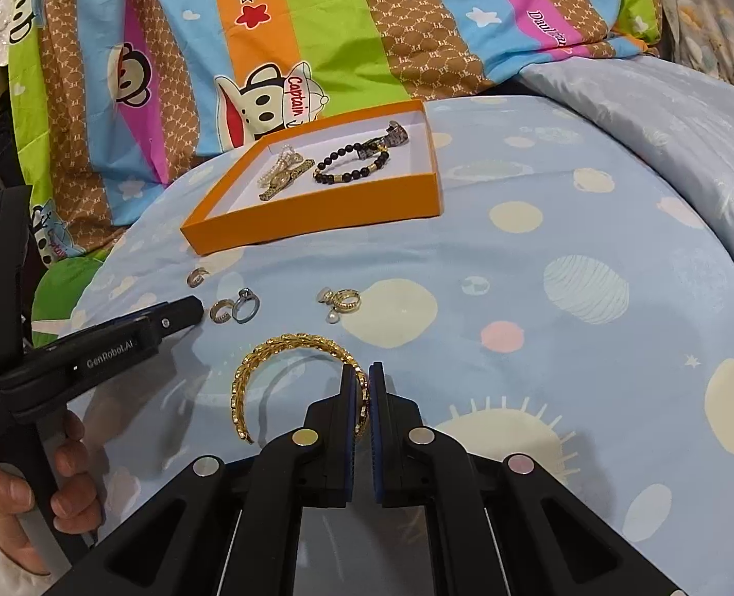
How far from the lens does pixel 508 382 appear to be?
0.391ft

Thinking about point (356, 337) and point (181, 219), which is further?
point (181, 219)

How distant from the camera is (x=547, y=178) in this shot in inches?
8.01

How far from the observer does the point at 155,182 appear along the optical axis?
0.582m

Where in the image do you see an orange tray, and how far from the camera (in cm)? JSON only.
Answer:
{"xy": [310, 221], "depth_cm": 21.2}

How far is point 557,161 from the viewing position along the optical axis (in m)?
0.217

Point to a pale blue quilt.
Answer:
(671, 120)

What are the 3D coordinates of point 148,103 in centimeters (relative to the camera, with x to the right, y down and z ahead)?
(-51.5, -45.9, 51.5)

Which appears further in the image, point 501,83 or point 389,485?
point 501,83

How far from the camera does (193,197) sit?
1.210ft

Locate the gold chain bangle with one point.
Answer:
[241, 379]

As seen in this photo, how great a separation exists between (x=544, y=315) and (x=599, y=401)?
0.161 ft

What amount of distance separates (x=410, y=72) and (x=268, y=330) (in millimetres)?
483

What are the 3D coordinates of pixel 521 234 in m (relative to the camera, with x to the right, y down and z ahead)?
(0.092, -0.038, 0.173)

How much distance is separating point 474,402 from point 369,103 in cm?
51.0

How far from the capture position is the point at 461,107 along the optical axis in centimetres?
35.0

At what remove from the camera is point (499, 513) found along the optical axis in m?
0.061

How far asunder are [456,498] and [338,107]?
56.6 centimetres

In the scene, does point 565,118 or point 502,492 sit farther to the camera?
point 565,118

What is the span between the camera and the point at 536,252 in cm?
16.0
